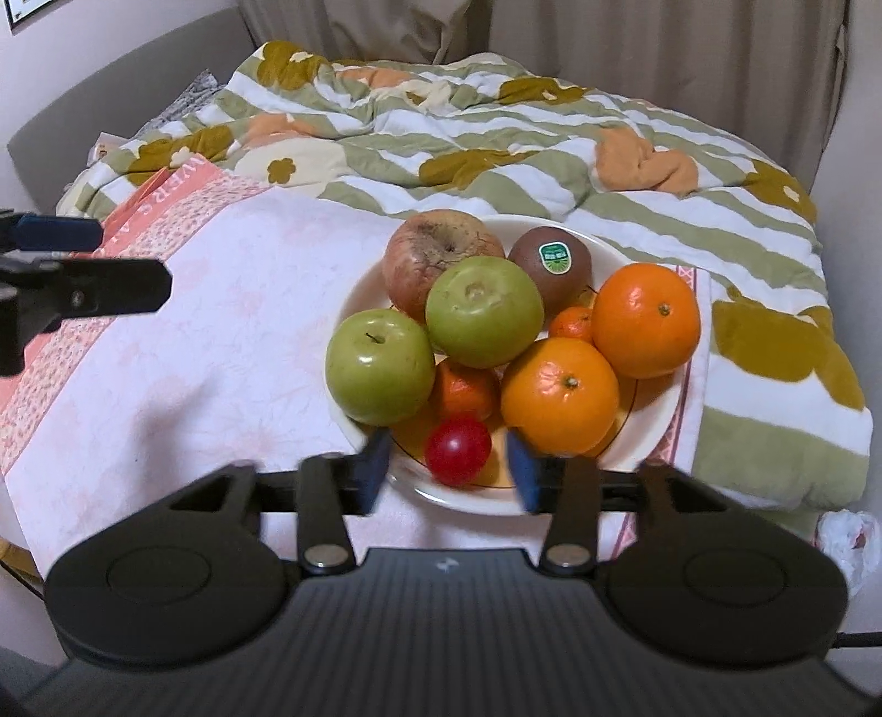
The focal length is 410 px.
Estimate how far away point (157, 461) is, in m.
0.22
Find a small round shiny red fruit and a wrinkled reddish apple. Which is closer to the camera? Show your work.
Small round shiny red fruit: pixel (458, 451), depth: about 16.6 cm
Wrinkled reddish apple: pixel (436, 257), depth: about 21.4 cm
Comparison: 16.6 < 21.4
Closer to the camera: small round shiny red fruit
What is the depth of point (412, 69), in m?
1.08
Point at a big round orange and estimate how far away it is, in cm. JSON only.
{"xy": [560, 395], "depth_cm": 17.5}
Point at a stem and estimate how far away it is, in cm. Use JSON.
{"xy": [376, 338], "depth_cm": 18.1}
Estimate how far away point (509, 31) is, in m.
1.03
